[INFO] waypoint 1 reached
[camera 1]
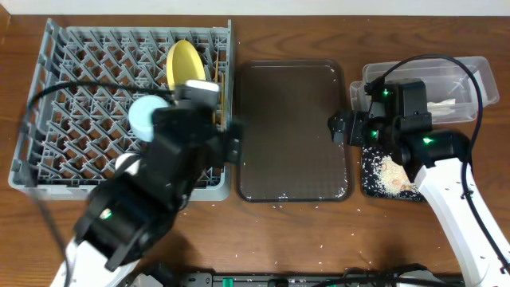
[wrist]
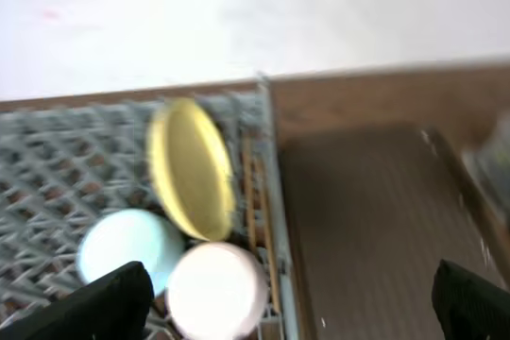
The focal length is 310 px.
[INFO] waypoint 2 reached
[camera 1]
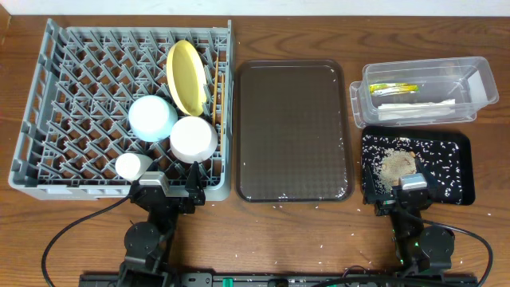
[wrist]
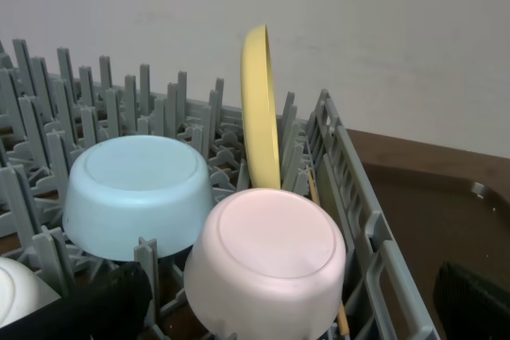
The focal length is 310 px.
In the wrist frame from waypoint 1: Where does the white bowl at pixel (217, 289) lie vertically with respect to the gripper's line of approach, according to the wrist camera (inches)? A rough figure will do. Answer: 7 inches down
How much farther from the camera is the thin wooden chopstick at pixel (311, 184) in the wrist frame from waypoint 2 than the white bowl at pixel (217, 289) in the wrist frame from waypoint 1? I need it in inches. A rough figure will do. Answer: 3 inches
